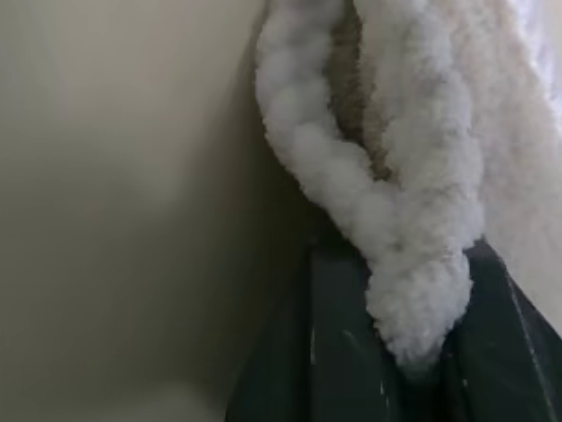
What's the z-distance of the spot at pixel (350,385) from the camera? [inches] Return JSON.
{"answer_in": 2.4}

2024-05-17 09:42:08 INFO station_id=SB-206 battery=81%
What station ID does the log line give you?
The station ID in the log line is SB-206.

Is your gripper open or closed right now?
My gripper looks closed, with its jaws pinched together.

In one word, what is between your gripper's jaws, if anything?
Cloth

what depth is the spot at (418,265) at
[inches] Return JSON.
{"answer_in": 2.7}

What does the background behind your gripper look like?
It is a plain, smooth, beige-grey surface with a soft shadow on it.

